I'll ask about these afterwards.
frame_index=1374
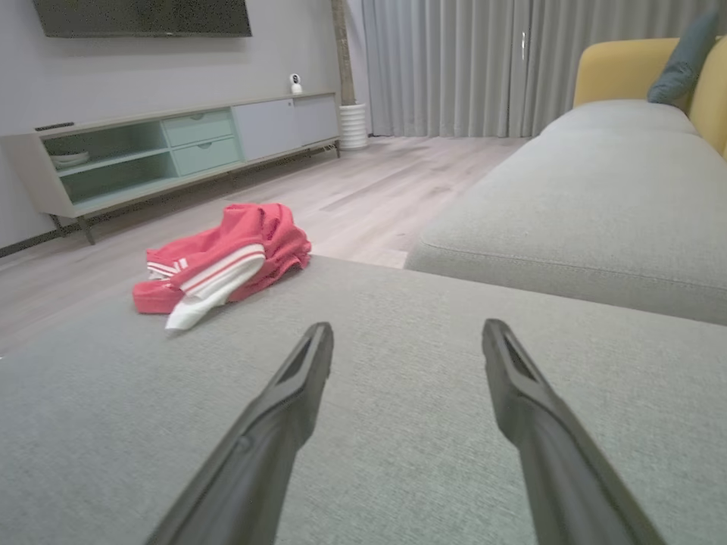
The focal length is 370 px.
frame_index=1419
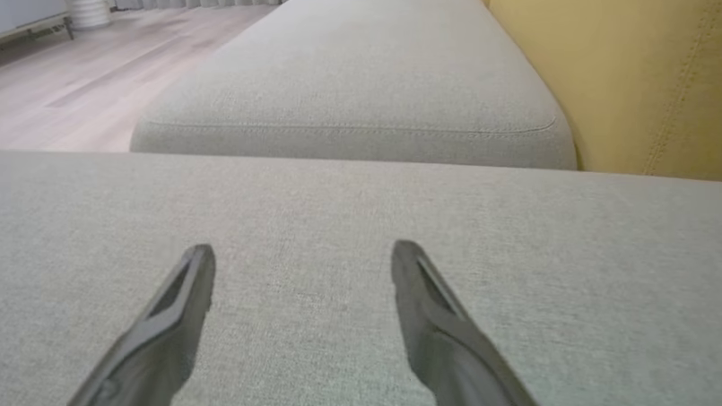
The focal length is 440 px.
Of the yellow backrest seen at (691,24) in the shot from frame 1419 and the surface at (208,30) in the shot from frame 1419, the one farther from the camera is the surface at (208,30) in the shot from frame 1419.
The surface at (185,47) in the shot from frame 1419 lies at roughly 2.4 metres from the camera.
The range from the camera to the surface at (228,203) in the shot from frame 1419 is 0.3 metres.
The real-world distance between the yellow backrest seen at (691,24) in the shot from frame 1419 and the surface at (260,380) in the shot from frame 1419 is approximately 0.4 metres.
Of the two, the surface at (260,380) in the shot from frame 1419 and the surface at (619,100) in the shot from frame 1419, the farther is the surface at (619,100) in the shot from frame 1419.
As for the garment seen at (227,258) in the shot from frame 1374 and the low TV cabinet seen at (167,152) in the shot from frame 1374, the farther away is the low TV cabinet.
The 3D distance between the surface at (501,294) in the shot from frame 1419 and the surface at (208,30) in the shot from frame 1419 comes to 3.0 metres.
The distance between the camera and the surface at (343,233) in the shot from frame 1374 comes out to 1.6 metres.
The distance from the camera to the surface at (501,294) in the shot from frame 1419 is 0.2 metres.
